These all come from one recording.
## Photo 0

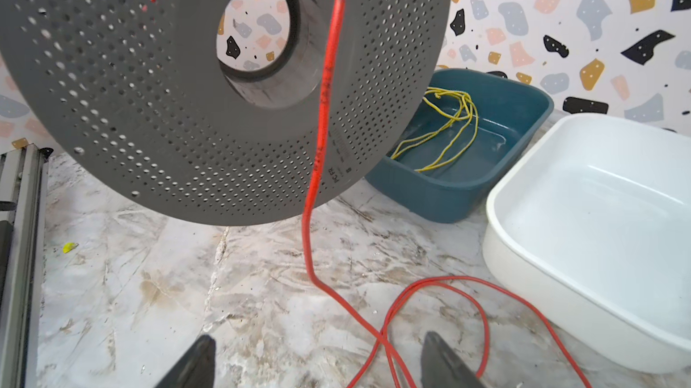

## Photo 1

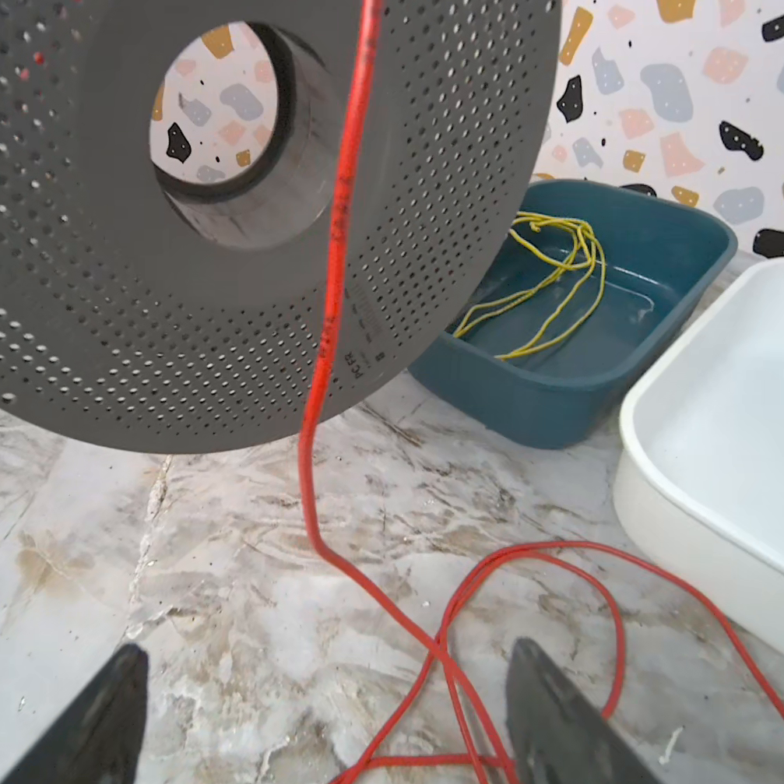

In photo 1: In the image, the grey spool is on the left.
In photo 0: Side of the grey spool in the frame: left.
